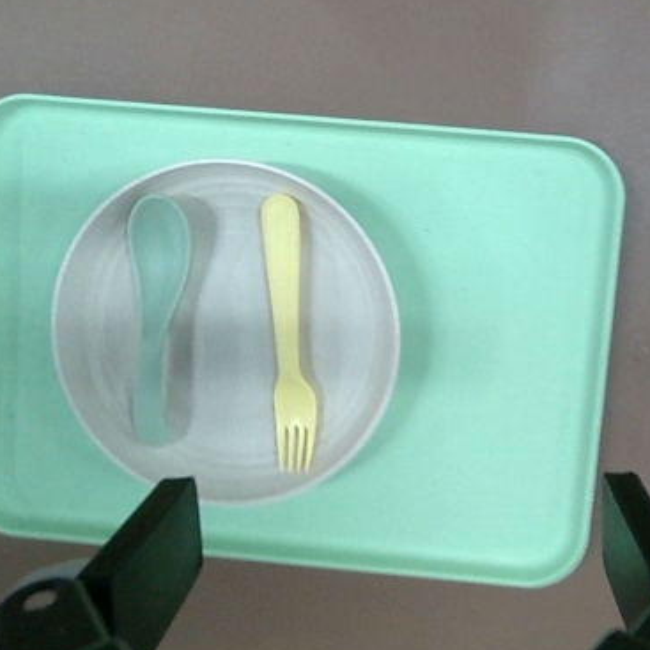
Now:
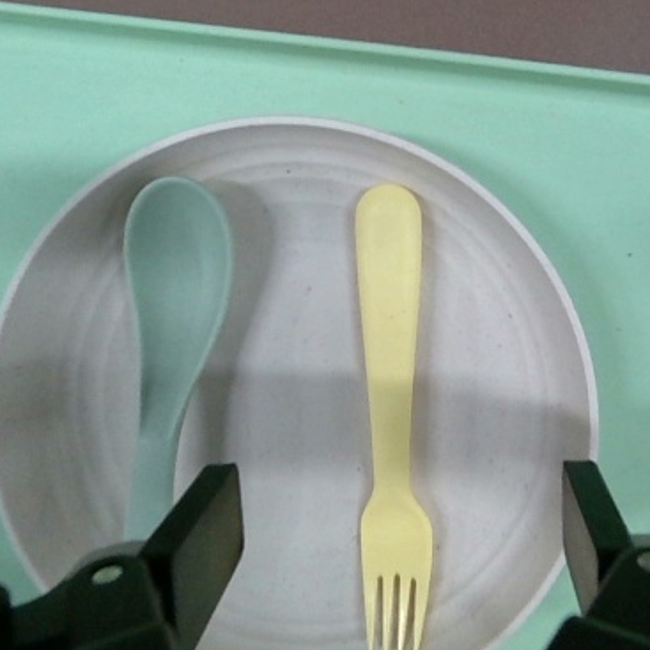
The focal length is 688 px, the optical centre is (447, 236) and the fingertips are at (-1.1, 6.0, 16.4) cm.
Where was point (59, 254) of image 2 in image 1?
[90, 241]
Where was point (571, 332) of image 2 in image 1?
[384, 283]
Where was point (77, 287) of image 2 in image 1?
[102, 259]
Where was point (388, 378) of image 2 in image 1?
[284, 311]
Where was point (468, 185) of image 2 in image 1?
[321, 194]
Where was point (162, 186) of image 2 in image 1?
[148, 200]
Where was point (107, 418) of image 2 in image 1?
[122, 337]
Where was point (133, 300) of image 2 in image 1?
[135, 267]
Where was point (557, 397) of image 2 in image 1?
[383, 317]
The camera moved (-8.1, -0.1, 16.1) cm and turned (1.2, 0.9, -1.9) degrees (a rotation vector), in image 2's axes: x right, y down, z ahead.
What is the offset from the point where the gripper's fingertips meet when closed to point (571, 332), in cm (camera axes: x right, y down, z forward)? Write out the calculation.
In image 1: (384, 283)
Lens distortion: small
Without the rotation = (384, 283) rotated by (-1.2, -0.9, 1.9) degrees = (371, 295)
Shift in x = 371 - 571 = -200 px
Pixels from centre = 371 - 447 = -76 px
Depth = (focal length · move right - pixels from centre · move ahead) / shift = (688 · (-8.1) - (-76) · 16.1) / (-200) = (-5572.8 - (-1223.6)) / (-200) = -4349.2 / (-200) = 21.7 cm
Right of the camera = (x - centre x) · depth / focal length = (571 - 447) · 21.7 / 688 = 3.9 cm
Down from the camera = (y - centre y) · depth / focal length = (332 - 236) · 21.7 / 688 = 3.0 cm
From the fingertips = (right, down, depth) - fingertips = (3.9, 3.0, 21.7) - (-1.1, 6.0, 16.4) = (5.0, -3.0, 5.3) cm
Between the fingers? no
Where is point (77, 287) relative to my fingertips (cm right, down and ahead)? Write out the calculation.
In image 1: (102, 259)
Lens distortion: small, but the parallax is too slight for a reliable depth
Estimated depth ≈ 22.8 cm
Right of the camera = (x - centre x) · depth / focal length = (77 - 447) · 22.8 / 688 = -12.3 cm
Down from the camera = (y - centre y) · depth / focal length = (287 - 236) · 22.8 / 688 = 1.7 cm
From the fingertips = (right, down, depth) - fingertips = (-12.3, 1.7, 22.8) - (-1.1, 6.0, 16.4) = (-11.2, -4.3, 6.4) cm
Between the fingers? no
